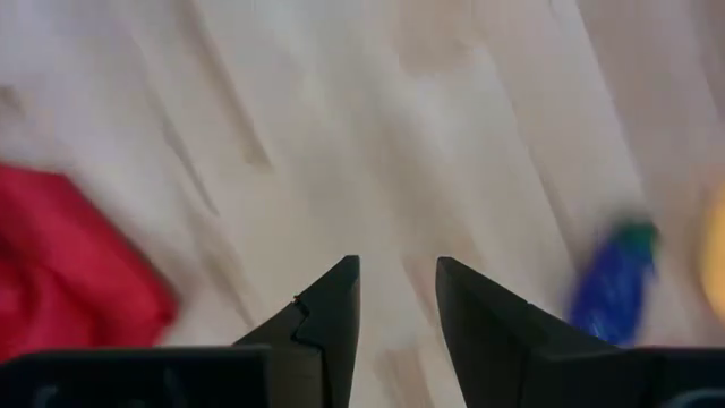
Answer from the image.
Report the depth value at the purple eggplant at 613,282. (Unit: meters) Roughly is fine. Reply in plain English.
The purple eggplant at 613,282 sits 0.18 m from the camera.
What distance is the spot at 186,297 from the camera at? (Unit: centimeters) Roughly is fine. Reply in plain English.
The range from the camera to the spot at 186,297 is 23 cm.
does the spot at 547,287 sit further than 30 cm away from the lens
No
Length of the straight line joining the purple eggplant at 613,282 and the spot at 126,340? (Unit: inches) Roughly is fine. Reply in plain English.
As the crow flies, the purple eggplant at 613,282 to the spot at 126,340 is 11 in.
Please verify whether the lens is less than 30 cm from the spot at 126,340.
Yes
